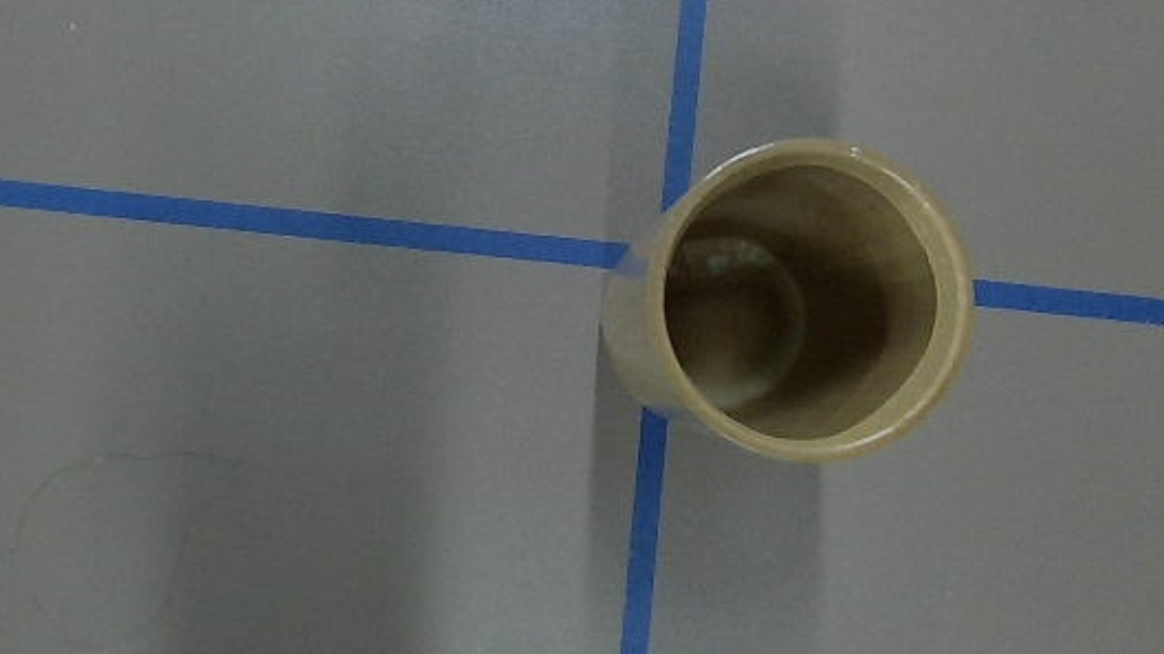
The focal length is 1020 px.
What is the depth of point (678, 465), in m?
0.377
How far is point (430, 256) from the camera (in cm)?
38.4
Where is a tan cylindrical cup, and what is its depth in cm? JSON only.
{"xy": [788, 311], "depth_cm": 37.7}
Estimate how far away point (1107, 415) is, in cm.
38.1
